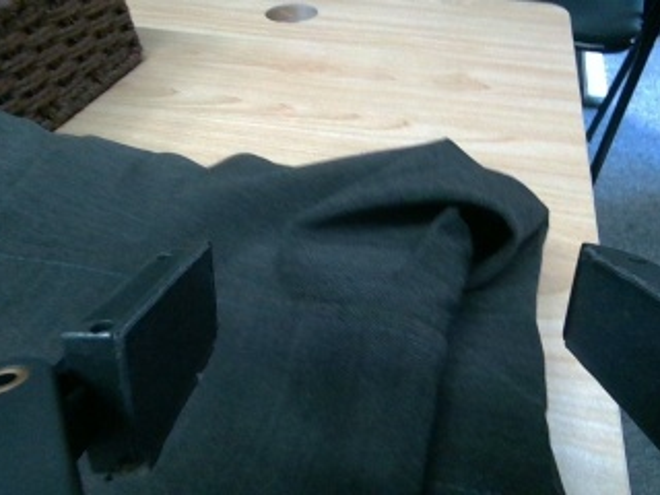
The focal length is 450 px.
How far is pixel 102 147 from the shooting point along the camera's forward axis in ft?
0.629

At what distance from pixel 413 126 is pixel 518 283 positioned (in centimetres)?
16.2

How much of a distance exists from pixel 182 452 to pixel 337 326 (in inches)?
1.96

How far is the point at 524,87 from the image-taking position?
30.9 centimetres

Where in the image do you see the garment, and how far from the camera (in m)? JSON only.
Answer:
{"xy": [353, 300], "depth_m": 0.128}

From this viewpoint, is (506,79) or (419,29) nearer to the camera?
(506,79)

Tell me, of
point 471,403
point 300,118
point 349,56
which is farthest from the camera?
point 349,56

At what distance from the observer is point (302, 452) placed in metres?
0.112

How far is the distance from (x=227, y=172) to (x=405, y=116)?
149 millimetres

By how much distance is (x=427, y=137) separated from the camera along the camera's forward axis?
27.1 centimetres

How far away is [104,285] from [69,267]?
1.4 centimetres

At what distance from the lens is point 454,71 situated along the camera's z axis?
1.076ft

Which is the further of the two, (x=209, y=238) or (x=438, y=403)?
(x=209, y=238)

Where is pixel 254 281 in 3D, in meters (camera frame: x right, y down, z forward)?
(-0.025, 0.011, 0.153)

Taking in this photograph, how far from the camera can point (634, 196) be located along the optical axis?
43.26 inches

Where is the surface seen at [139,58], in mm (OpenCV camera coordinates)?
(-147, -146, 351)

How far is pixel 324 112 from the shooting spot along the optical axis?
0.293m

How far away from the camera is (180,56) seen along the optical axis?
1.185 ft
